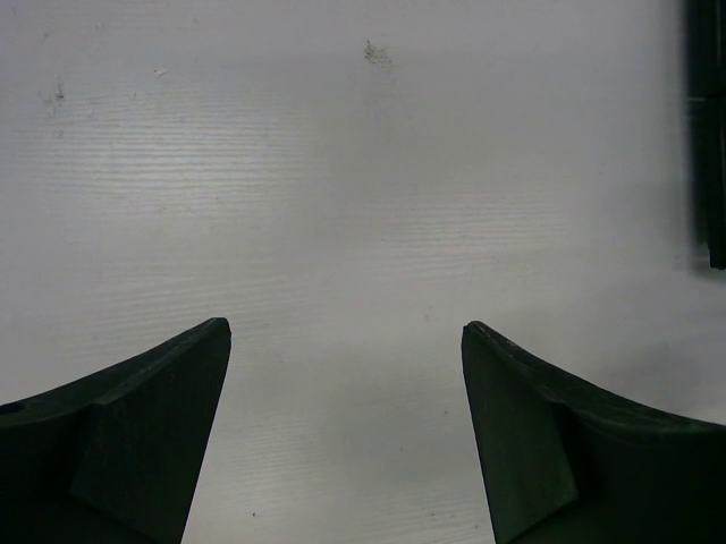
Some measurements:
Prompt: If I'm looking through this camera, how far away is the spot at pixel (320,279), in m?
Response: 0.287 metres

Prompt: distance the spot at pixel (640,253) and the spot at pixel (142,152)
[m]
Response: 0.352 metres

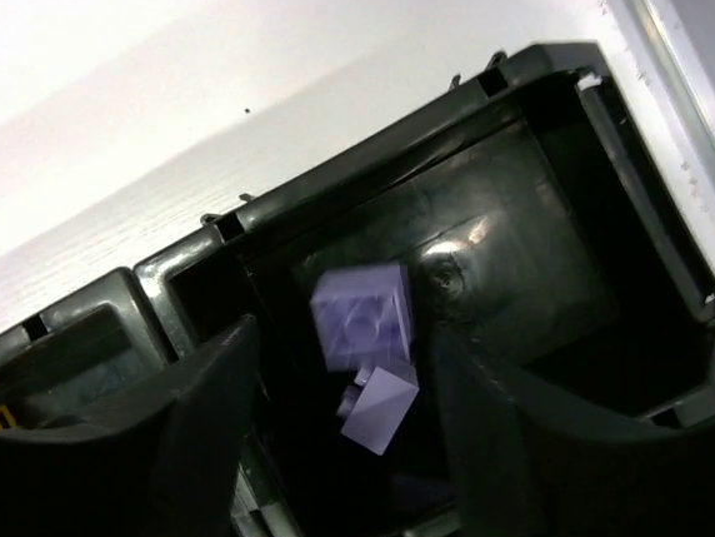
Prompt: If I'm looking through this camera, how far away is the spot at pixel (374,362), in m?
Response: 0.199 metres

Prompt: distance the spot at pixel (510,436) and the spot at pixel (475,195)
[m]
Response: 0.158 metres

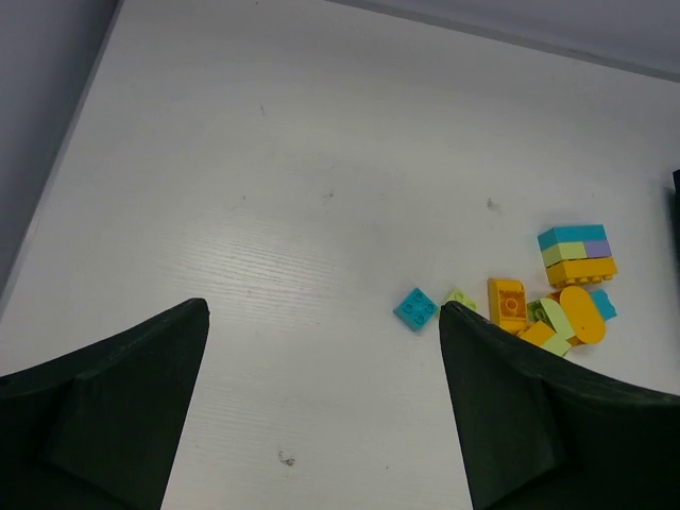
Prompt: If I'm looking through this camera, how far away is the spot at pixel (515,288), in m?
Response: 0.440 metres

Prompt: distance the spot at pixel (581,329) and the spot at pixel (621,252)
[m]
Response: 0.142 metres

